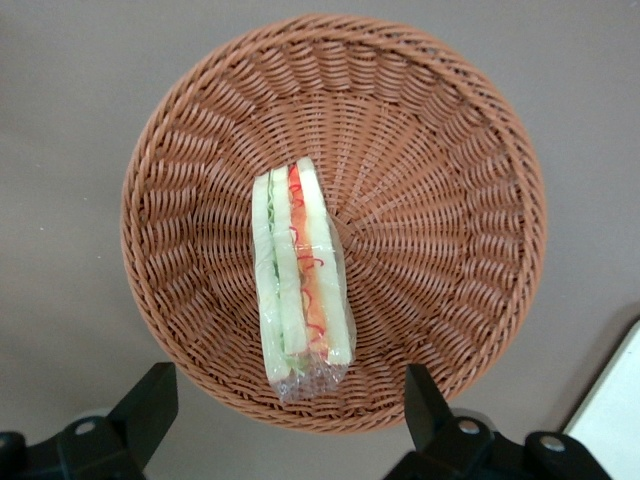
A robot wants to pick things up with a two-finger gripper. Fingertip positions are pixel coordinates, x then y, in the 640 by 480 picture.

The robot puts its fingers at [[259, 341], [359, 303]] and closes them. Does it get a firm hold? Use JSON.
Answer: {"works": true}

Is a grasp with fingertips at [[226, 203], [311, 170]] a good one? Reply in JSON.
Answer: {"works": false, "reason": "finger_hits_object"}

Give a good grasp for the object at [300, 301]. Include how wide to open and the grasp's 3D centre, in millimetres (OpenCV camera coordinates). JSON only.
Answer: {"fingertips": [[236, 332], [373, 278]], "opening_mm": 89, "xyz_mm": [-12, 36, 232]}

